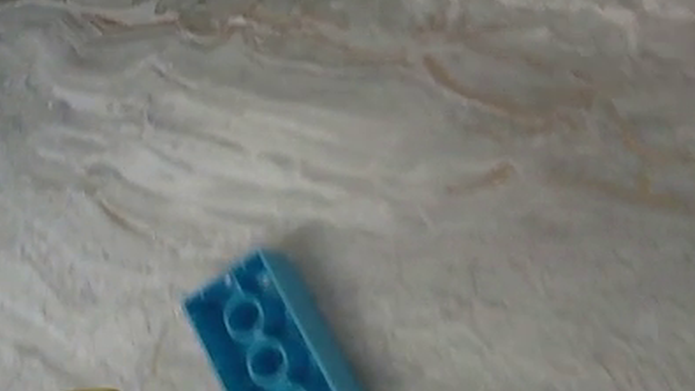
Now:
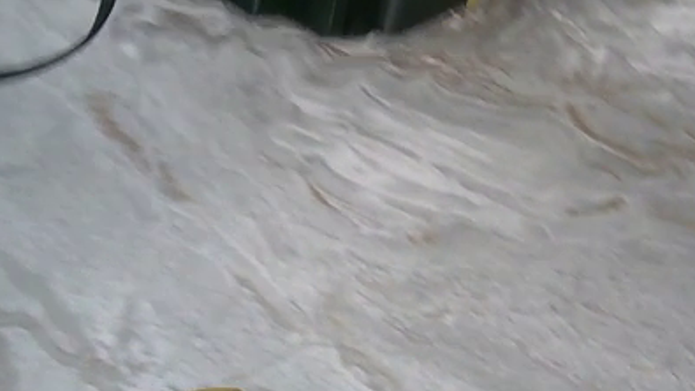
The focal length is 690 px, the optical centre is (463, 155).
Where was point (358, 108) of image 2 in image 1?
[150, 94]
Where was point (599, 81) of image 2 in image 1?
[458, 24]
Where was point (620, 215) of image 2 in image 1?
[509, 186]
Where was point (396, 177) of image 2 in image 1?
[217, 178]
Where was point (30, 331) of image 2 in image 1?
out of view
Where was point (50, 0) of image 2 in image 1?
out of view
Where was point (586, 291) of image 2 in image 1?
[484, 286]
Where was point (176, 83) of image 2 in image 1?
out of view
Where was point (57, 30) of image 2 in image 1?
out of view
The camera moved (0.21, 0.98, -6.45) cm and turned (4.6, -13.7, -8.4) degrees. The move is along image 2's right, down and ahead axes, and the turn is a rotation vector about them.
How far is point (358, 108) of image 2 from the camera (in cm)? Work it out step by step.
In image 1: (150, 94)
Lens distortion: small
Corrected for the turn = (150, 94) rotated by (-4.6, 13.7, 8.4) degrees = (340, 122)
Parallax in x = 340 - 358 = -18 px
Pixels from centre = 340 - 463 = -123 px
Depth = (focal length × move right - pixels from centre × move ahead) / parallax = (690 × 0.21 - (-123) × (-6.45)) / (-18) = (144.9 - 793.35) / (-18) = -648.45 / (-18) = 36.0 cm
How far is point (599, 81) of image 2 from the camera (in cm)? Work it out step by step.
In image 1: (458, 24)
Lens distortion: small
Corrected for the turn = (458, 24) rotated by (-4.6, 13.7, 8.4) degrees = (640, 91)
Parallax in x = 640 - 599 = 41 px
Pixels from centre = 640 - 463 = 177 px
Depth = (focal length × move right - pixels from centre × move ahead) / parallax = (690 × 0.21 - 177 × (-6.45)) / 41 = (144.9 - (-1141.65)) / 41 = 1286.55 / 41 = 31.4 cm
